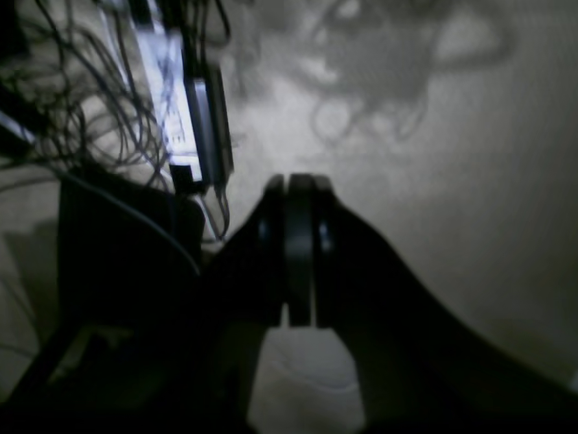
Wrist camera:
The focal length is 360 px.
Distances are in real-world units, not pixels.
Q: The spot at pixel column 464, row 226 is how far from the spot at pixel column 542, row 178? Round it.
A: 7 cm
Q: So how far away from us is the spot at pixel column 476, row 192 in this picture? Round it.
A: 26 cm
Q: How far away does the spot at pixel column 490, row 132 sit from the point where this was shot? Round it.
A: 24 cm
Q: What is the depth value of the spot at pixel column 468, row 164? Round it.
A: 25 cm
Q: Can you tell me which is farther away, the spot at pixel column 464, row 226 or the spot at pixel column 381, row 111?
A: the spot at pixel column 464, row 226
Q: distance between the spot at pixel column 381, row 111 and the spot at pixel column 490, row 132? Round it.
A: 8 cm
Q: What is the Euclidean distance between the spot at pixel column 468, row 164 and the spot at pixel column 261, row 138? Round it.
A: 15 cm
